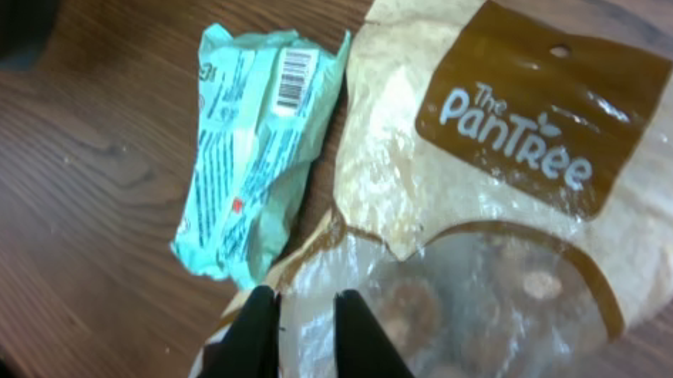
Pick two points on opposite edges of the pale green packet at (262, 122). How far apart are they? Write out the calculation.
Actual size ~ 11.4 cm
Edge pixels: (239, 286), (276, 32)
Size in pixels = sqrt((276 - 239)**2 + (286 - 32)**2) = 257 px
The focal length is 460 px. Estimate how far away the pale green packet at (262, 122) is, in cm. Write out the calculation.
Distance from the camera = focal length * actual size / size in pixels = 460 * 11.4 / 257 = 20.4 cm
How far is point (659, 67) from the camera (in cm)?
15.8
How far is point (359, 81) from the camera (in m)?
0.193
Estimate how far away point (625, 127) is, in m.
0.150
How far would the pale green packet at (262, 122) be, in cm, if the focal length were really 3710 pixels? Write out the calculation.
Distance from the camera = focal length * actual size / size in pixels = 3710 * 11.4 / 257 = 164.6 cm
